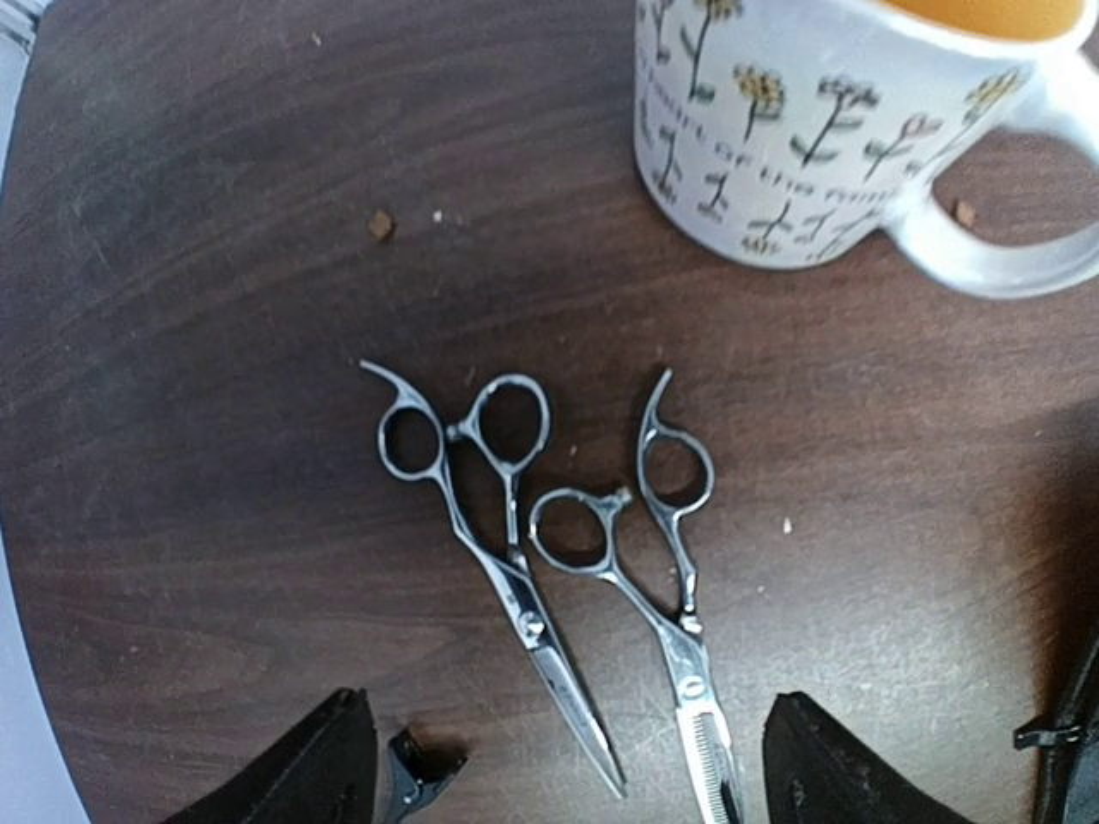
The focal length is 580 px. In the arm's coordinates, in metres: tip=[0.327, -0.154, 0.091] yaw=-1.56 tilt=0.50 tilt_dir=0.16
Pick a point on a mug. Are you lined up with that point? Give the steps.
Mug: pixel (799, 124)
Going straight down, the gripper lands at: (591, 615)
Error right in the image ≈ 0.042 m
Error up in the image ≈ 0.109 m
Image right, in the arm's axes = (cos(yaw), sin(yaw)) = (cos(-1.56), sin(-1.56)) = (0.011, -1.000)
Image up, in the arm's axes = (-sin(yaw), cos(yaw)) = (1.000, 0.011)
Move = error right × image right + error up × image up = 0.042 × (0.011, -1.000) + 0.109 × (1.000, 0.011) = (0.109, -0.041) m
New position = tip + move = (0.327, -0.154) + (0.109, -0.041) = (0.436, -0.195) m
Distance to move = √(0.109² + (-0.041)²) = 0.116 m
Lined up (within 0.02 m)? 0.116 ≥ 0.02, so no
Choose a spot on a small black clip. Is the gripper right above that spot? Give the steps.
Small black clip: pixel (421, 776)
Going straight down, the gripper lands at: (591, 615)
Error right in the image ≈ -0.057 m
Error up in the image ≈ -0.061 m
Image right, in the arm's axes = (cos(yaw), sin(yaw)) = (cos(-1.56), sin(-1.56)) = (0.011, -1.000)
Image up, in the arm's axes = (-sin(yaw), cos(yaw)) = (1.000, 0.011)
Move = error right × image right + error up × image up = -0.057 × (0.011, -1.000) + (-0.061) × (1.000, 0.011) = (-0.062, 0.056) m
New position = tip + move = (0.327, -0.154) + (-0.062, 0.056) = (0.265, -0.098) m
Distance to move = √((-0.062)² + 0.056²) = 0.084 m
Lined up (within 0.02 m)? 0.084 ≥ 0.02, so no
